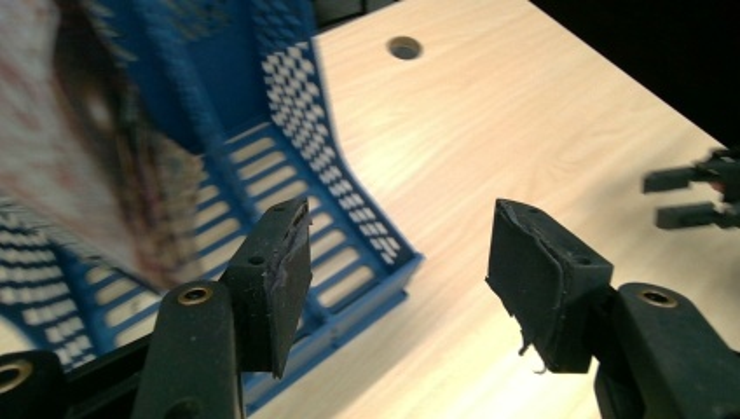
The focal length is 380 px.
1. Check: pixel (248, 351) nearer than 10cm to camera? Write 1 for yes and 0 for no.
1
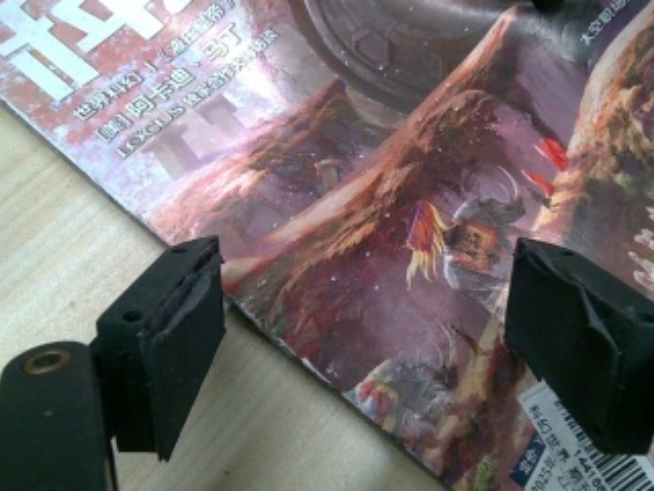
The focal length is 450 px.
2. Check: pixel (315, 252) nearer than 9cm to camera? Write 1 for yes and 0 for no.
0
